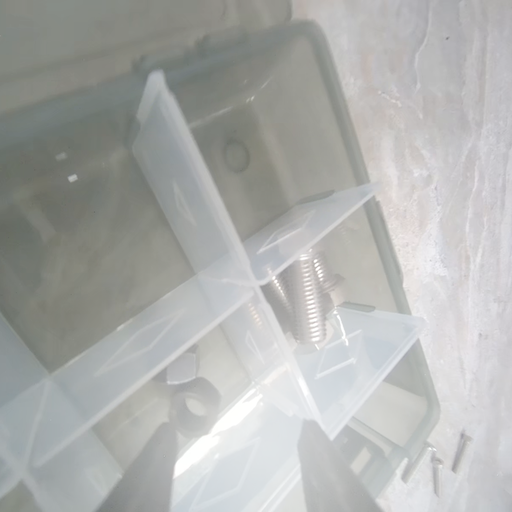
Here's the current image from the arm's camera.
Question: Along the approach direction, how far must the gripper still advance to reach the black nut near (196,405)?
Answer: 37 mm

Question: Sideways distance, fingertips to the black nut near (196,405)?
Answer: left: 19 mm

